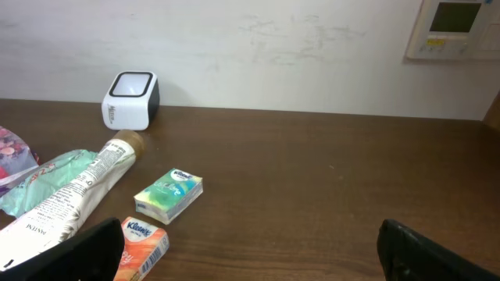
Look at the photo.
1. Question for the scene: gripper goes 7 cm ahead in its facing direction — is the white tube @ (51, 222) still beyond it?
yes
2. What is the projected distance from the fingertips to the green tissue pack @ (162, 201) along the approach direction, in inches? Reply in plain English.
Along the tool axis, the green tissue pack @ (162, 201) sits beyond the tool tip by 6.8 in.
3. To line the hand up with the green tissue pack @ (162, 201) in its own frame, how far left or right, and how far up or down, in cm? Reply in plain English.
The alignment correction needed for the green tissue pack @ (162, 201) in the tool frame is 10.4 cm to the left and 12.3 cm down.
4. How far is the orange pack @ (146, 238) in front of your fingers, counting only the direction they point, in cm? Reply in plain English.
The remaining forward travel before the fingers are even with the orange pack @ (146, 238) is 12.4 cm.
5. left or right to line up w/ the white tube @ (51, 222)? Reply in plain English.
To center on the white tube @ (51, 222), the arm must translate left.
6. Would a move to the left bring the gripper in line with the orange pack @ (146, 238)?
yes
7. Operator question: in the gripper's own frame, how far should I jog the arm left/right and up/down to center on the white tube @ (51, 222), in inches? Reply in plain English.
In gripper coordinates, pointing the fingers straight at the white tube @ (51, 222) calls for a shift of 8.2 in to the left and 4.7 in down.
